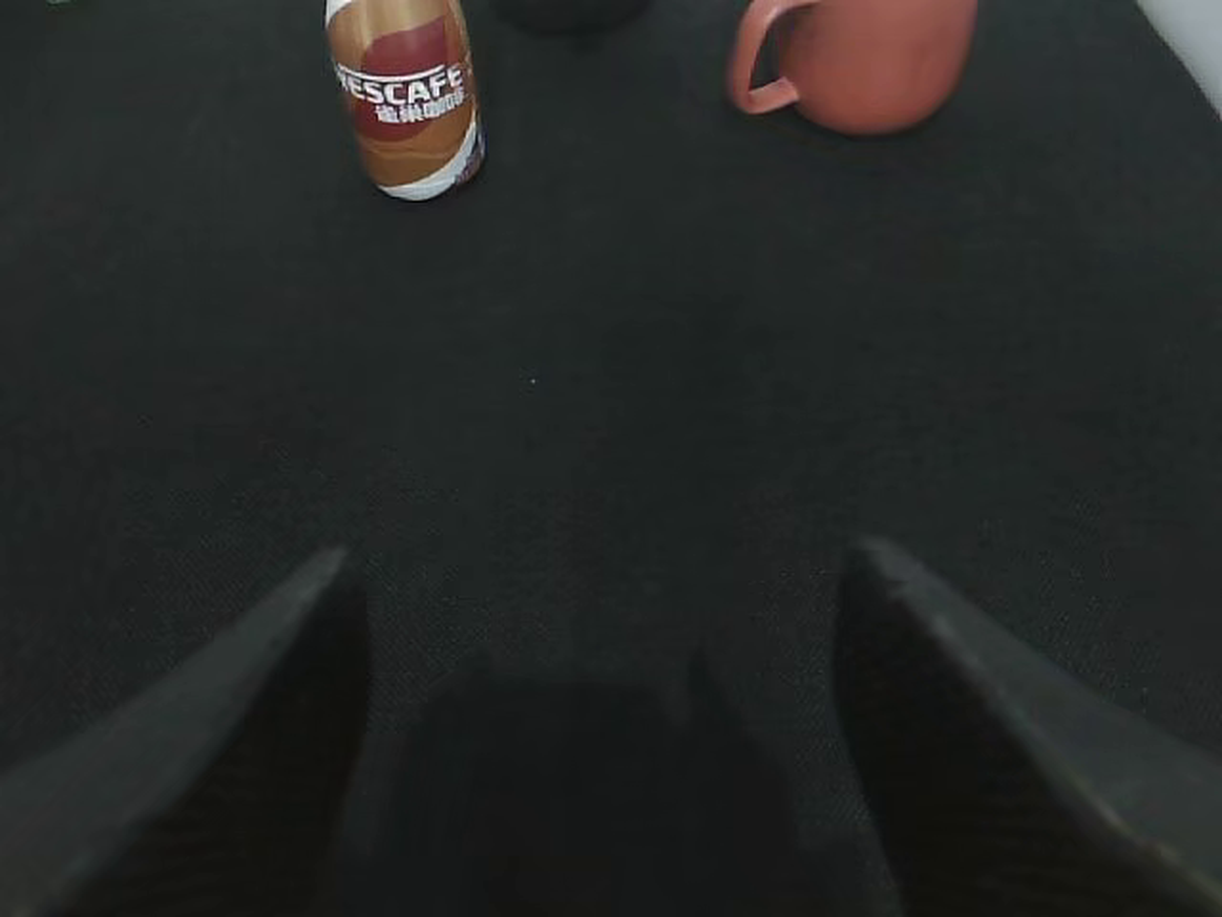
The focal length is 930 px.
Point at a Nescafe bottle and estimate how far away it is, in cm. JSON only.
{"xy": [400, 96], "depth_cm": 25.9}
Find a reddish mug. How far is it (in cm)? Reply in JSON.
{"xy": [858, 56], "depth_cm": 27.9}
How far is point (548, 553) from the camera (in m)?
0.224
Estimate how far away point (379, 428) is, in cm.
24.8
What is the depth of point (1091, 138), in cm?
30.6
